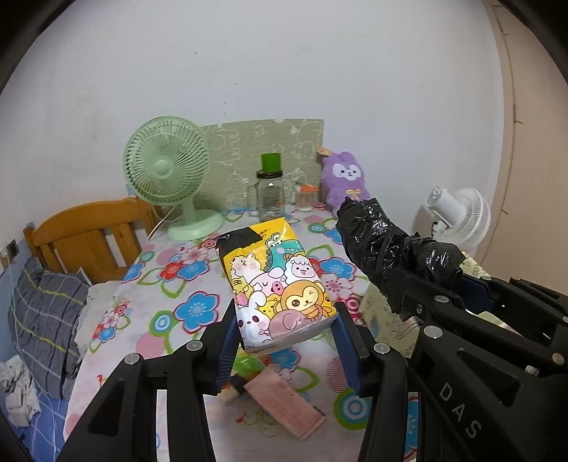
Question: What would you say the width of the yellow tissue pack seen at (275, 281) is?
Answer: 4.5 centimeters

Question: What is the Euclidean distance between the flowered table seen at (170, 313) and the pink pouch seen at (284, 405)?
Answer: 24.6 centimeters

